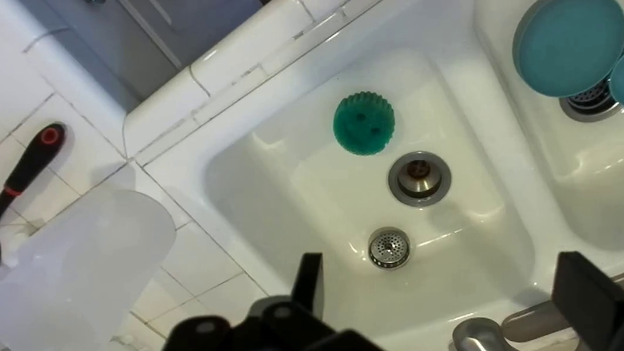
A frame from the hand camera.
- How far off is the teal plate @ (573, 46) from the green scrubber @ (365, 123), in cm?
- 31.6 centimetres.
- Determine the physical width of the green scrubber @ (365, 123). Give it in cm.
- 10.0 centimetres.
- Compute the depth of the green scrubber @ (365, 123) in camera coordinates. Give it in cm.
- 69.0 centimetres.
